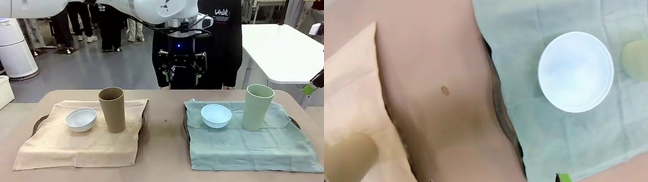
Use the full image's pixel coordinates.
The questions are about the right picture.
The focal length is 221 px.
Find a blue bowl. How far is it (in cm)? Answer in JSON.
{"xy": [577, 72], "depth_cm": 29.9}
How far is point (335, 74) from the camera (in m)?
0.298
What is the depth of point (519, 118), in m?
0.347
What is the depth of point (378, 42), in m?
0.310
